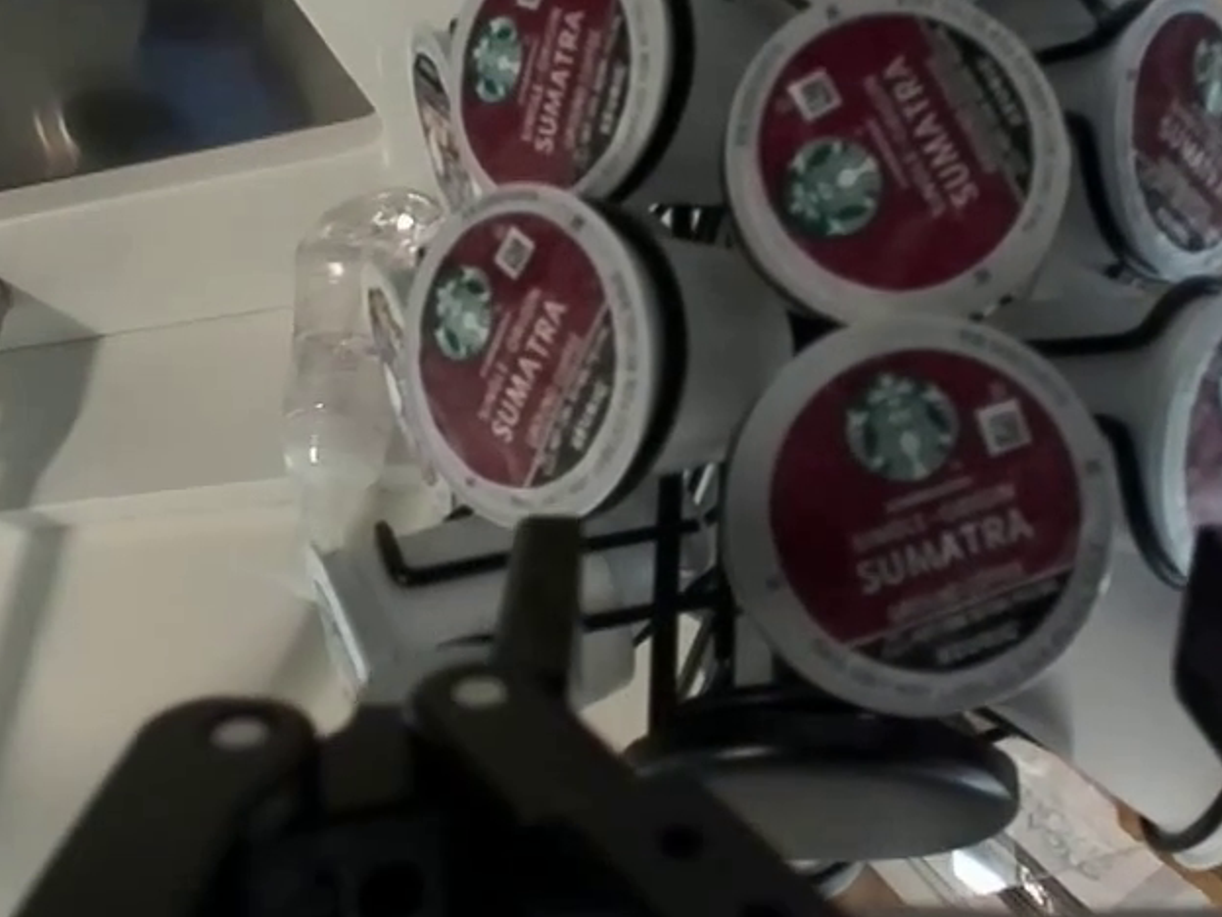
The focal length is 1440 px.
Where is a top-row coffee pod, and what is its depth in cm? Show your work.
Position in the image: (915, 516)
Endpoints: (837, 694), (1001, 337)
Size in the image = √((1001 − 837)² + (694 − 337)²) = 393 px
True size ≈ 4.9 cm
Depth = focal length × true size ÷ size in the image = 1440 × 4.9 ÷ 393 = 18.0 cm
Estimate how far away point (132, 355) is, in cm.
77.2
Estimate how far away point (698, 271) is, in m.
0.204
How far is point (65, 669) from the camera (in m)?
0.719
